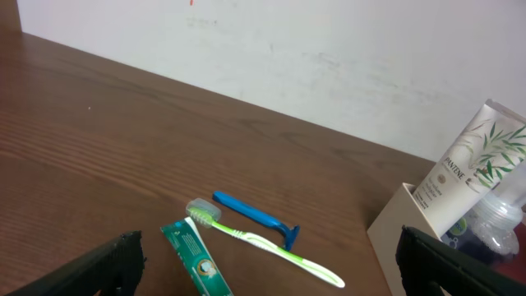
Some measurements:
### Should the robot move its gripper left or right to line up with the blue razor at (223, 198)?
left

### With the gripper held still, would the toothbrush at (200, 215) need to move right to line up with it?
yes

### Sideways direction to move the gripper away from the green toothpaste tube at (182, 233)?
right

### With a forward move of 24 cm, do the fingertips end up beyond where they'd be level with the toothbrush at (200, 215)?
yes

